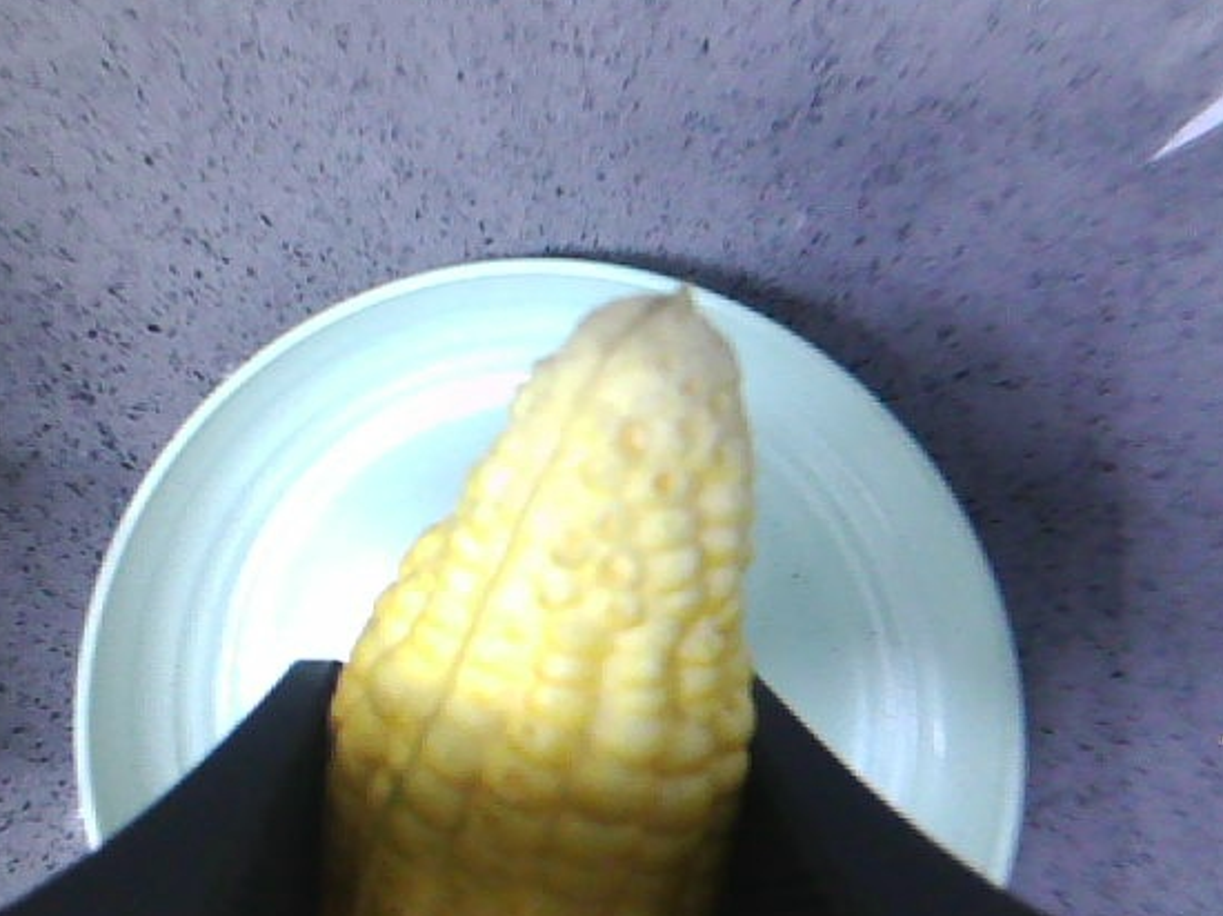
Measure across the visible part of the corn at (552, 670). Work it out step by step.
Actual size ≈ 3.8 cm
Endpoints: (355, 648), (746, 692)
Size in pixels = sqrt((746 - 355)^2 + (692 - 648)^2) = 393 px
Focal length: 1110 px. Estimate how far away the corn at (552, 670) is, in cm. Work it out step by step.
Distance from the camera = focal length * actual size / size in pixels = 1110 * 3.8 / 393 = 10.7 cm
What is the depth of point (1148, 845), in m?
0.249
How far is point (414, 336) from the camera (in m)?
0.248
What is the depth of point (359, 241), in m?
0.271
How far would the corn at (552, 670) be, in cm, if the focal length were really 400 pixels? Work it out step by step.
Distance from the camera = focal length * actual size / size in pixels = 400 * 3.8 / 393 = 3.9 cm
